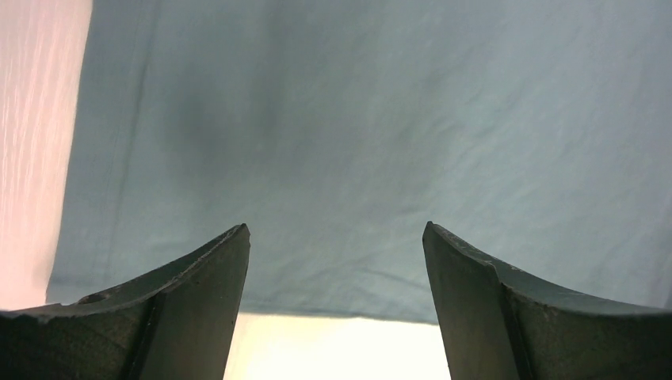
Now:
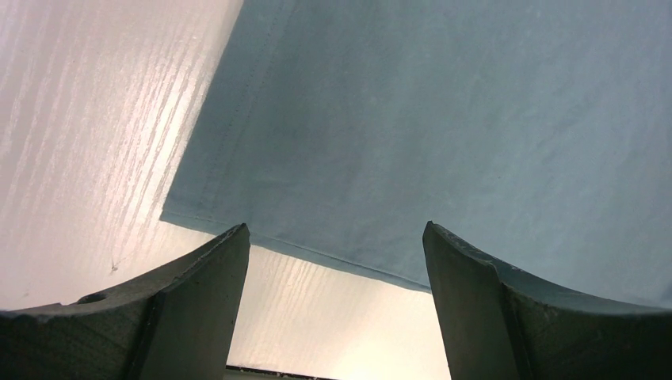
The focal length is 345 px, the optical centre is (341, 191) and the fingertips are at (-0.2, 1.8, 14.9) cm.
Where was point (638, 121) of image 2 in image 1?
[569, 112]
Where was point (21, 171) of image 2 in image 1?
out of view
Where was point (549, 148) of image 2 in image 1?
[473, 157]
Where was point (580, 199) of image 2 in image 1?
[516, 201]
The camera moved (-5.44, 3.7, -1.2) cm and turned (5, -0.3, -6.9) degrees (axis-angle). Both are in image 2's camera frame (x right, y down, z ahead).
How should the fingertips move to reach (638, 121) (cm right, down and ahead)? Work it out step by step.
In image 1: (569, 112)
Lens distortion: small
Corrected for the turn = (569, 112) rotated by (-5, 0.3, 6.9) degrees = (575, 170)
Shift in x = 575 - 638 = -63 px
Pixels from centre = 575 - 341 = 234 px
Depth = (focal length * move right - pixels from centre * move ahead) / shift = (345 * (-5.44) - 234 * (-1.2)) / (-63) = (-1876.8 - (-280.8)) / (-63) = -1596 / (-63) = 25.3 cm
Right of the camera ≈ 22.1 cm
Down from the camera ≈ -5.3 cm
Offset = (right, down, depth) - fingertips = (22.1, -5.3, 25.3) - (-0.2, 1.8, 14.9) = (22.3, -7.1, 10.4) cm
Between the fingers? no
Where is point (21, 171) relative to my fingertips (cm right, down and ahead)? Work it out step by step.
In image 1: out of view, so can't triangulate
Depth ≈ 15.5 cm
Right of the camera ≈ -14.6 cm
Down from the camera ≈ -0.9 cm
Offset = (right, down, depth) - fingertips = (-14.6, -0.9, 15.5) - (-0.2, 1.8, 14.9) = (-14.4, -2.7, 0.6) cm
Between the fingers? no
